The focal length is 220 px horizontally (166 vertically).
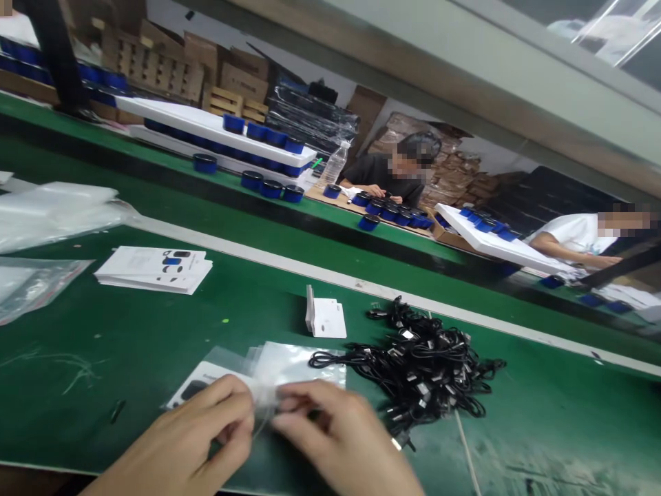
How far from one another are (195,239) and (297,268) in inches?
7.68

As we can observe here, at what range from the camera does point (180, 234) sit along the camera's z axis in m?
0.402

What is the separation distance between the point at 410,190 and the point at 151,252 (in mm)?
1119

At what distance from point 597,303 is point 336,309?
4.363ft

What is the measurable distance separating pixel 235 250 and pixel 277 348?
0.235m

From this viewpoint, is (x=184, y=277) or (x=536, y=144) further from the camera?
(x=536, y=144)

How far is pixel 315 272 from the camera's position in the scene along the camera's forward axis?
0.424 meters

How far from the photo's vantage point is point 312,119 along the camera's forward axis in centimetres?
225.4

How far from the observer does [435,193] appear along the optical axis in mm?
4033

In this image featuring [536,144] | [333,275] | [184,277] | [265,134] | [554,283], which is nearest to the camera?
[184,277]

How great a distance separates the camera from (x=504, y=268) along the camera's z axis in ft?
2.630

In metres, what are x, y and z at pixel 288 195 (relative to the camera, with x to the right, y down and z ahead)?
(-0.133, -0.222, 0.700)

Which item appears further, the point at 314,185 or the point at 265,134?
the point at 314,185

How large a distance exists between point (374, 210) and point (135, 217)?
671 mm

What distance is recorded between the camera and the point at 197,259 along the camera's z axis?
34.8 centimetres

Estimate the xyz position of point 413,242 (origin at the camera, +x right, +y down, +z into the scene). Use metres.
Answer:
(0.289, -0.027, 0.730)

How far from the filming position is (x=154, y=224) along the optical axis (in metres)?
0.397

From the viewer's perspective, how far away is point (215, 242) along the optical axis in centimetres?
41.2

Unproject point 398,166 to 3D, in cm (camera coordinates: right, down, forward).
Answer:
(31.0, -48.3, 95.1)

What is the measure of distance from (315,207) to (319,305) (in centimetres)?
47.0

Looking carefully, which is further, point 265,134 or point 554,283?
point 554,283

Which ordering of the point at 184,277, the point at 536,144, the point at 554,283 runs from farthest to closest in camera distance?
the point at 554,283
the point at 536,144
the point at 184,277

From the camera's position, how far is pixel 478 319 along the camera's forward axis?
1.512ft
